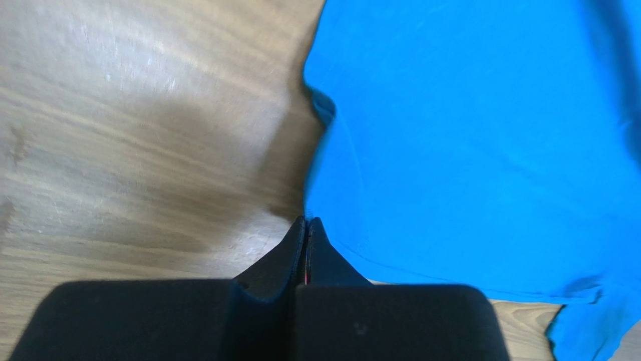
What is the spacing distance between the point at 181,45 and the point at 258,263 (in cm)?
10.5

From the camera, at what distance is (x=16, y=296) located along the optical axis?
0.132m

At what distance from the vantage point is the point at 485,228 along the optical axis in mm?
263

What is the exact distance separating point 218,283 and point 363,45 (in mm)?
174

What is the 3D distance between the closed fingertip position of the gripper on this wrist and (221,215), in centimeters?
4.8

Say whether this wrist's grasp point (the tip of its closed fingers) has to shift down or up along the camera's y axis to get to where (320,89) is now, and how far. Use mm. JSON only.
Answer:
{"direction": "up", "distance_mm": 69}

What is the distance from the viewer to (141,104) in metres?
0.139

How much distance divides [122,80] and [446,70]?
182mm

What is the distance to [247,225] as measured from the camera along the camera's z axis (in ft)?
0.561

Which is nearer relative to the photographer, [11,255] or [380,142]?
[11,255]

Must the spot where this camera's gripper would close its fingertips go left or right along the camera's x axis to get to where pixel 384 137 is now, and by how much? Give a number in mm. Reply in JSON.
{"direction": "right", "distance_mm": 44}

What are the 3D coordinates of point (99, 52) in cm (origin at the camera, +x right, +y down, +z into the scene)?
(-8.9, -5.3, 12.9)

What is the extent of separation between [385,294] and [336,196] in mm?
159

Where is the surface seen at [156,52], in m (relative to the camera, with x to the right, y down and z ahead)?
(-0.071, -0.056, 0.137)

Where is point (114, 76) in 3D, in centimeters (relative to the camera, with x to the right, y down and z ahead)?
(-8.5, -4.4, 13.2)

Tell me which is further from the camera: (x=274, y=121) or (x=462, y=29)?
(x=462, y=29)

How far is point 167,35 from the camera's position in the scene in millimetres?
138

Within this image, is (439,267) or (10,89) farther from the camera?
(439,267)

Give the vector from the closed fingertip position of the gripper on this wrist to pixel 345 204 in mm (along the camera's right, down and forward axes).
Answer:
(20, -7, 47)

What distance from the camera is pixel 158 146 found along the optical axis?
0.145m

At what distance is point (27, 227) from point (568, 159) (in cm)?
38.1

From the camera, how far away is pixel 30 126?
124mm

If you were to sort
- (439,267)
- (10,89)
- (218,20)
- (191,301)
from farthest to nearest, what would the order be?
1. (439,267)
2. (218,20)
3. (10,89)
4. (191,301)

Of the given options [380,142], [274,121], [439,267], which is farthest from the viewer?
[439,267]

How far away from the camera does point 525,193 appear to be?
277mm

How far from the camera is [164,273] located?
15.6 cm
